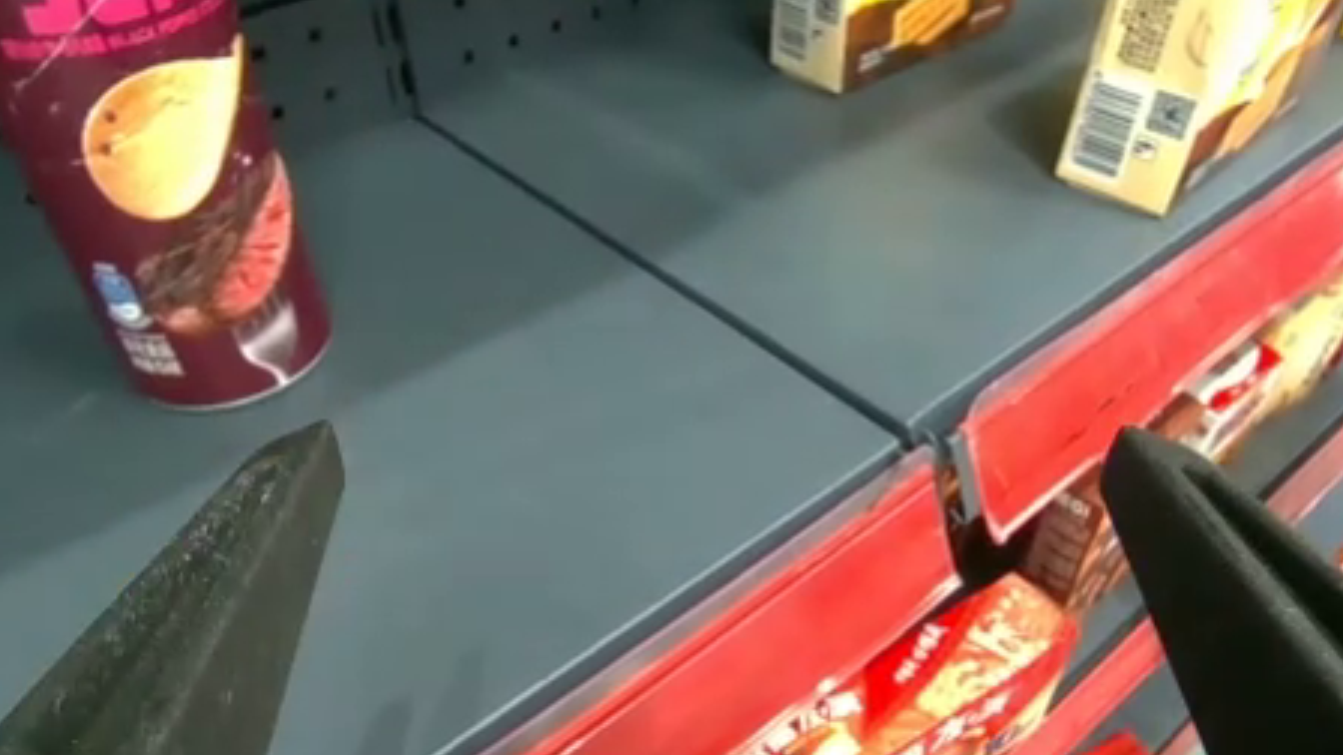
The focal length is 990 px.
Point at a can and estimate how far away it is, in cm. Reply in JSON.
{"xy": [94, 40], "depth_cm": 22.5}
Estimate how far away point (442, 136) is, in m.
0.40
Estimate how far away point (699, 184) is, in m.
0.36
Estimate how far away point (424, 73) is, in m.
0.40
